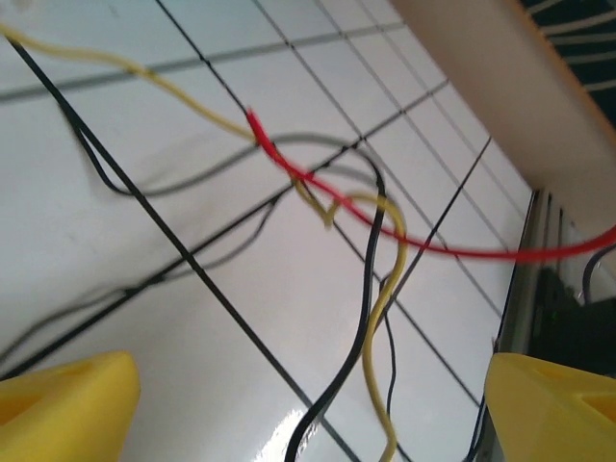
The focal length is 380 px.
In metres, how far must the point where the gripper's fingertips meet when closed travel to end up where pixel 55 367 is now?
0.058

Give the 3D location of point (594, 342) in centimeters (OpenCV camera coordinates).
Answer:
(24.3, 9.2, 31.7)

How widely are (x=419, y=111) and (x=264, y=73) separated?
213mm

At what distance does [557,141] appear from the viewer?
21.93 inches

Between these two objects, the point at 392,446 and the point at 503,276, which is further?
the point at 503,276

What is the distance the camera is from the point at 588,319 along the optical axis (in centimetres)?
32.9

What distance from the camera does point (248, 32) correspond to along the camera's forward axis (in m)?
0.291

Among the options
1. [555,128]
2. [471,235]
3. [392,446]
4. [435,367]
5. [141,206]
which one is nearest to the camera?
[141,206]

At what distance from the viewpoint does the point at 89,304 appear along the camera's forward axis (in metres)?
0.147

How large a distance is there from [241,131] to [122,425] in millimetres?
177

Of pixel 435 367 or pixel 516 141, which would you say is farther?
pixel 516 141

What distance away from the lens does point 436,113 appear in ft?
1.487

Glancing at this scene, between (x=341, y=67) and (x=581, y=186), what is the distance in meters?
0.445

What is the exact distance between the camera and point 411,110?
16.17 inches

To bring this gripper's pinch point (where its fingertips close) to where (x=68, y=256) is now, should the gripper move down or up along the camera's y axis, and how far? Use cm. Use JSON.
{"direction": "up", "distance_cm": 2.5}

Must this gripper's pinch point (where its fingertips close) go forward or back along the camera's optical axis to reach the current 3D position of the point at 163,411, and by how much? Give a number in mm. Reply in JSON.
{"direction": "forward", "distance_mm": 52}

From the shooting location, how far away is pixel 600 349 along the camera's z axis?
0.313m

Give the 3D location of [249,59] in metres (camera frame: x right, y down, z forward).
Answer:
(-0.041, -0.127, 0.277)

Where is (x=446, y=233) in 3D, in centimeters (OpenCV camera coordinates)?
(12.5, 0.0, 33.8)

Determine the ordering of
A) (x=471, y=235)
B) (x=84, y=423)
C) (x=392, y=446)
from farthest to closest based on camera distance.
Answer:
1. (x=471, y=235)
2. (x=392, y=446)
3. (x=84, y=423)

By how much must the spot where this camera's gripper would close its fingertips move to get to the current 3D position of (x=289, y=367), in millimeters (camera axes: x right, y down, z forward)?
(-10, 32, 93)

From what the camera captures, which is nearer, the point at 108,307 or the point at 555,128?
the point at 108,307

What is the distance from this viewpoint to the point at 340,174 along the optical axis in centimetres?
28.2

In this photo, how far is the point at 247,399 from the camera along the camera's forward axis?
16.7cm

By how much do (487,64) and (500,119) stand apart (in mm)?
85

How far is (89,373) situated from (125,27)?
0.213 meters

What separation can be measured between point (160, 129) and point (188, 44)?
0.079 m
